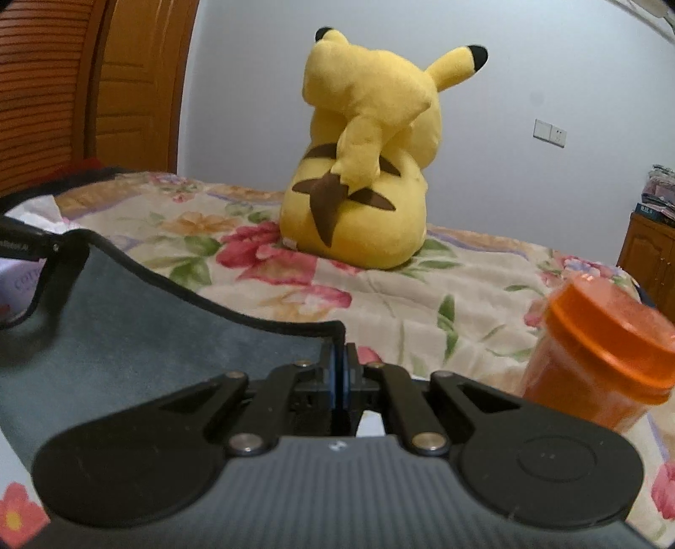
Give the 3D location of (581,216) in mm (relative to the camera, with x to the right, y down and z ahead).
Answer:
(1191, -299, 1178)

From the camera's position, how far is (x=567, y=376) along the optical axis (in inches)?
3.86

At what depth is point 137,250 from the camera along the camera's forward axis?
0.420 m

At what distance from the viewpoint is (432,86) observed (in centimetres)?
44.1

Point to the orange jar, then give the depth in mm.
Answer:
[599,351], 84 mm

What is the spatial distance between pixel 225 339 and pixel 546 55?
167.8 cm

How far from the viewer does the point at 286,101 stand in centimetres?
138.3

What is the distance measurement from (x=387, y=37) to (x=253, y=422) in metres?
1.591

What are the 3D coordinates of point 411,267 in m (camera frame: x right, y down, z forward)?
(0.121, -0.016, 0.512)

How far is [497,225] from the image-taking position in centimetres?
134.4

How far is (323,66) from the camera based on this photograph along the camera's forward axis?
1.231ft

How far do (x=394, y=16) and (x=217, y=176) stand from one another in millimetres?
1297

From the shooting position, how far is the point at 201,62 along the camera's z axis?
1.387m

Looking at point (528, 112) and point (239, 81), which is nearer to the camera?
point (528, 112)

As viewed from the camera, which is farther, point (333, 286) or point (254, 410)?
point (333, 286)

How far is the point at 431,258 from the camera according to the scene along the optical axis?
54.8 cm

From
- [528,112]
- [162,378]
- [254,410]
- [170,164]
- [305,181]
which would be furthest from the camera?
[170,164]

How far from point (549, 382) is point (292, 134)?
157.6cm
